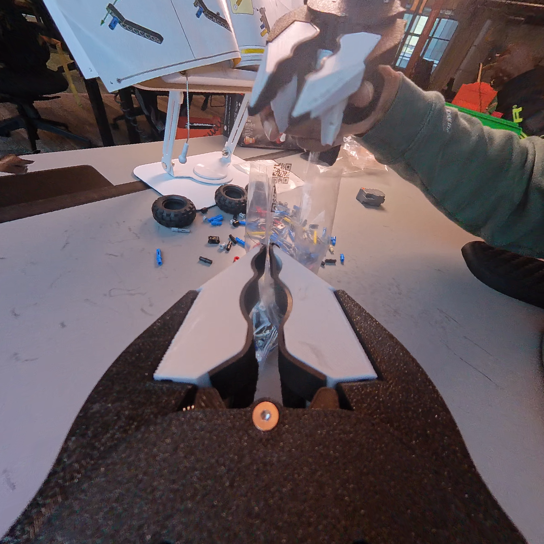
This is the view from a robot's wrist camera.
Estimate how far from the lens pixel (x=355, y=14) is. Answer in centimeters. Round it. about 17 cm
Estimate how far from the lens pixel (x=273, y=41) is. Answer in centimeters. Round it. about 17 cm
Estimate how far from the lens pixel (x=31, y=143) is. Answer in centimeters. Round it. about 154 cm
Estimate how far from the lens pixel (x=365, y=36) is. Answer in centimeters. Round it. about 16 cm
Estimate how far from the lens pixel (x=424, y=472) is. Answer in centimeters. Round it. about 4 cm
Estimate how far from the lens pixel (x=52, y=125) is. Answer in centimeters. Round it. about 166 cm
